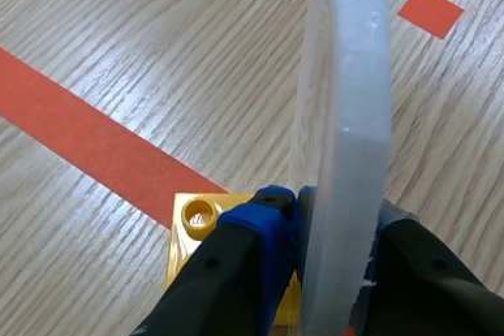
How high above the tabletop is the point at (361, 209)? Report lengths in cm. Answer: 6.5 cm
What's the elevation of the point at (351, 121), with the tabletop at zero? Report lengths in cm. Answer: 7.7 cm
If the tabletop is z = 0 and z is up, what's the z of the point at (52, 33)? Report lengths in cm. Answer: 0.0 cm
